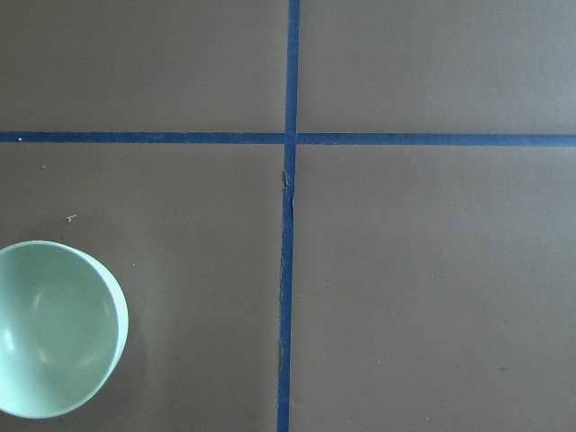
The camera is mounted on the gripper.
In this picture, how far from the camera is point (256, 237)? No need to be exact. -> 369 mm
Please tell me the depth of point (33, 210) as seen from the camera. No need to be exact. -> 383 mm
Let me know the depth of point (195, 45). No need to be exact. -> 380 mm
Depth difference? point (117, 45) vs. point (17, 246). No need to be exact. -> 58 mm
